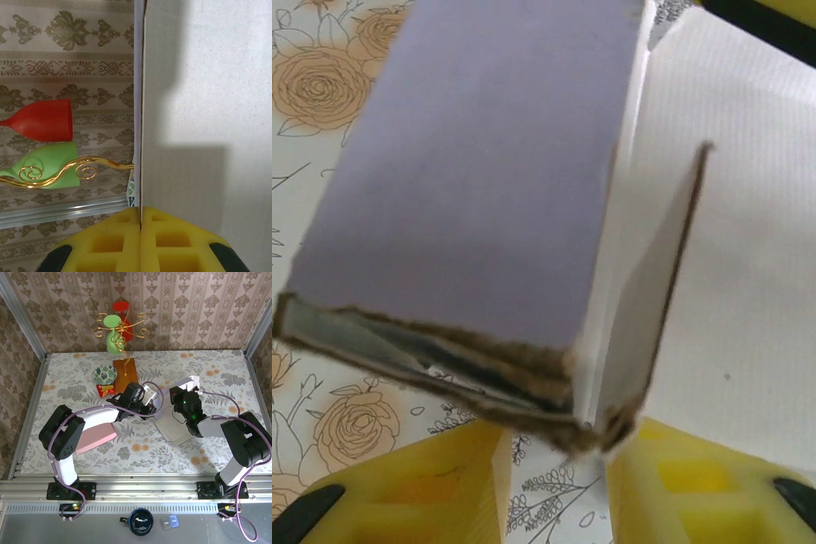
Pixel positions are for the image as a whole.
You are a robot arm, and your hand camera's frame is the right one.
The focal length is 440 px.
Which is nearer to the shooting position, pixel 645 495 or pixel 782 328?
pixel 645 495

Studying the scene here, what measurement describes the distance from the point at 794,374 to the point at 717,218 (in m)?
0.08

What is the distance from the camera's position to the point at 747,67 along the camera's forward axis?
243 millimetres

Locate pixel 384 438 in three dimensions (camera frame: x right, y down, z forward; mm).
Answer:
(-54, 57, 151)

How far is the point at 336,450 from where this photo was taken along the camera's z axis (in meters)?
0.15

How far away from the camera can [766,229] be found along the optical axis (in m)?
0.21

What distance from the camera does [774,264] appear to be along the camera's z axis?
202mm

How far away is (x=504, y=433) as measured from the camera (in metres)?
0.09

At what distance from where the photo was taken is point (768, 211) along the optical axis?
0.21 meters

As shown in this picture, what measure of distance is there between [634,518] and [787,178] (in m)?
0.21

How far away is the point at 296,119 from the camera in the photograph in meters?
0.18

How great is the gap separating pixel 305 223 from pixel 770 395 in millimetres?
198

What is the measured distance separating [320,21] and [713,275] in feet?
0.69

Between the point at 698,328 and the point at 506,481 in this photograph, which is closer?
the point at 506,481

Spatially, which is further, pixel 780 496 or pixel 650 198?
pixel 650 198

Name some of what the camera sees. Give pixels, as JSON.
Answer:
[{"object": "lavender panel", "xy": [480, 170]}]

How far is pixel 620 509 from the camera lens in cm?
7.7

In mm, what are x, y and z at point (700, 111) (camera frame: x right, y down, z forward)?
(80, -81, 222)
